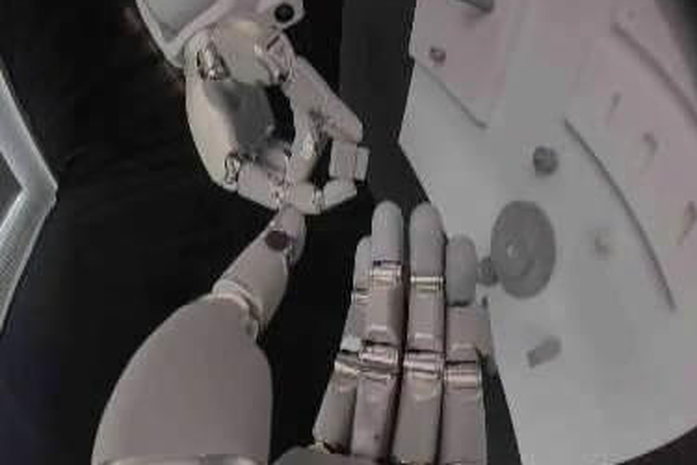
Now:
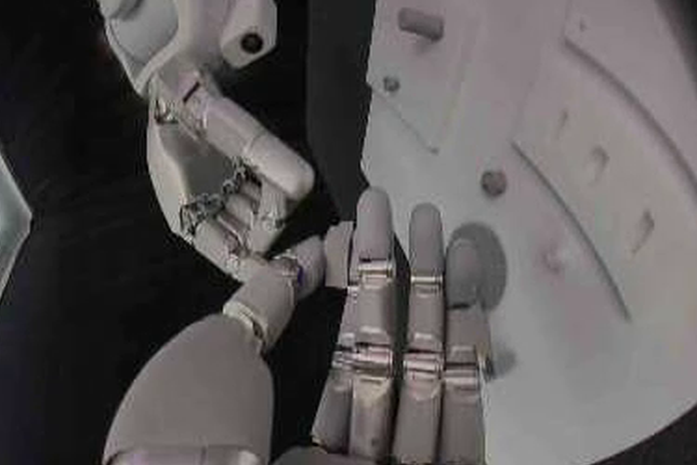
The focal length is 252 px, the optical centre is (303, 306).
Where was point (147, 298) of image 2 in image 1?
[174, 268]
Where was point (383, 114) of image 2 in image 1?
[428, 85]
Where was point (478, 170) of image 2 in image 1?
[530, 146]
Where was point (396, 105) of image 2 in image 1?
[442, 76]
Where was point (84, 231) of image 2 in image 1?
[111, 201]
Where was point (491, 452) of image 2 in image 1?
[526, 444]
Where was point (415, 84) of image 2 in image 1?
[462, 57]
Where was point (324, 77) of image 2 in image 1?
[361, 50]
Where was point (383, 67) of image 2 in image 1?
[429, 38]
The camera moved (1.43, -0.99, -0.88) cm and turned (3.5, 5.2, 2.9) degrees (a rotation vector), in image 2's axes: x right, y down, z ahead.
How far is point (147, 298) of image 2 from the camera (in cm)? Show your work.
Match in image 1: (174, 268)
Lens distortion: too large to triangulate
Depth by eye ≈ 73.4 cm
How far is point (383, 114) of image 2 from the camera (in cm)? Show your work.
Match in image 1: (428, 85)
Lens distortion: too large to triangulate
Depth by eye ≈ 26.3 cm
